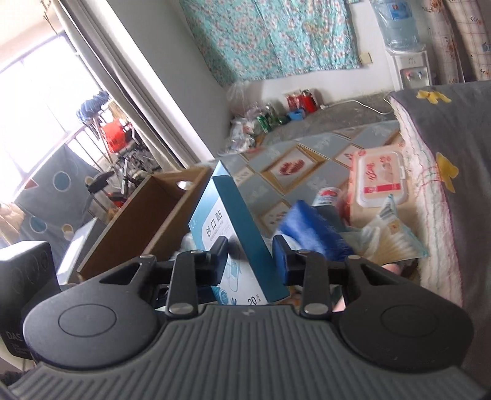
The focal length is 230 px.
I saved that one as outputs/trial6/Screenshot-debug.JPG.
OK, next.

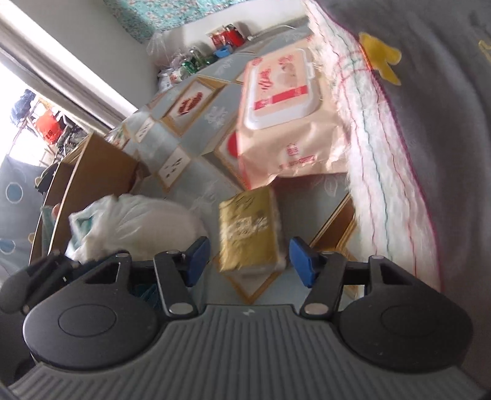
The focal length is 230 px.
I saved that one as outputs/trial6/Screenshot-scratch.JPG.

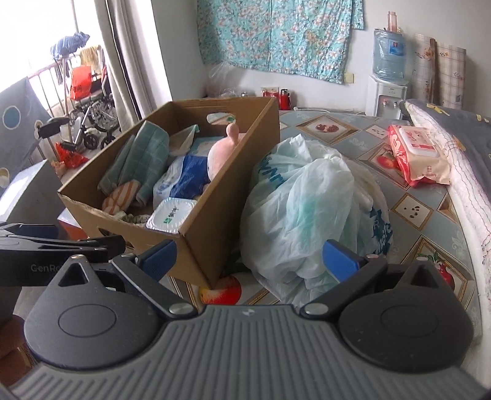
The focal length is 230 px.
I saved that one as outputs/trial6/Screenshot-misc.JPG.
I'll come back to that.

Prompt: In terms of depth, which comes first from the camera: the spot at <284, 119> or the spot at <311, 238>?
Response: the spot at <311, 238>

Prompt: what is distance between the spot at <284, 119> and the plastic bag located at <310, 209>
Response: about 49.3cm

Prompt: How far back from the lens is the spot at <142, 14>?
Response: about 117.9cm

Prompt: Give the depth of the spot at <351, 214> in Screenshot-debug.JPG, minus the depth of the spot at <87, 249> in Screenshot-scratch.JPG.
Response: 11.2cm

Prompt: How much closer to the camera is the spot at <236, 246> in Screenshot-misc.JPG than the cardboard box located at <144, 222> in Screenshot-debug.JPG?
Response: 34.2cm

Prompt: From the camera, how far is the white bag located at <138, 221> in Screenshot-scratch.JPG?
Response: about 24.0cm

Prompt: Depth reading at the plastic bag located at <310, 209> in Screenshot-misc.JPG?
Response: about 22.8cm

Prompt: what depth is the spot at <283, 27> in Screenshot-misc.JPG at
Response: about 150.9cm

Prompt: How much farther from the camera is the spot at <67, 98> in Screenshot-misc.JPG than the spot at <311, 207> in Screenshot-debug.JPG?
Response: 134.3cm

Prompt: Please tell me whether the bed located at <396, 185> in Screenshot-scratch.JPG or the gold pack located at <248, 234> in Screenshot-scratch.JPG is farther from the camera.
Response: the gold pack

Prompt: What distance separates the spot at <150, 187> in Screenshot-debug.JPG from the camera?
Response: about 69.8cm

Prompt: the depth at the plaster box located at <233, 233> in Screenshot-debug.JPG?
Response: about 13.8cm

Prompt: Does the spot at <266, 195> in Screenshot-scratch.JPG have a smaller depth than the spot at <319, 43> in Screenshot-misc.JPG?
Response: yes

